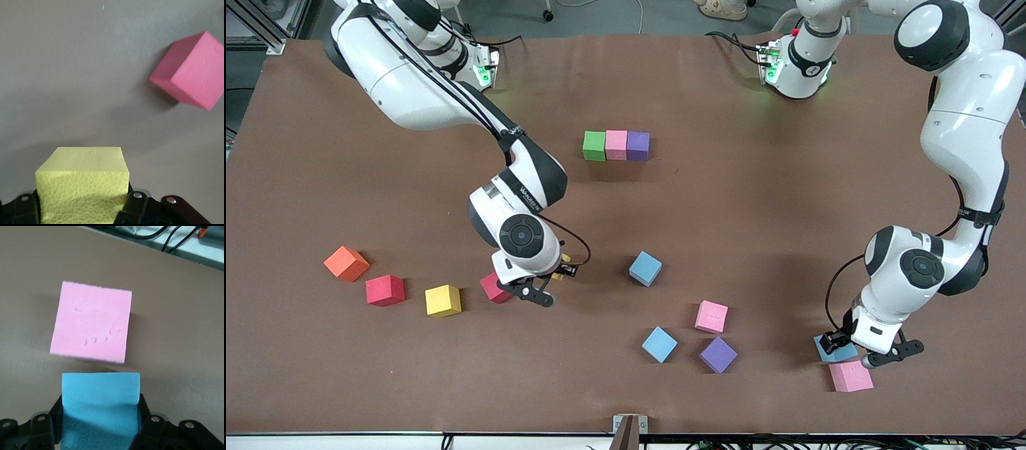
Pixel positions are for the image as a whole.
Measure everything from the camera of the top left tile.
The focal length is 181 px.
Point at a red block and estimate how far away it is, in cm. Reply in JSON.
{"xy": [197, 70], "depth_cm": 18.7}
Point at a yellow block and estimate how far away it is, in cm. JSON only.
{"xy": [84, 184], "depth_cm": 11.3}
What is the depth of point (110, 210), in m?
0.12
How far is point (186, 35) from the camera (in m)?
0.23
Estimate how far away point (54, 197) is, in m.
0.12
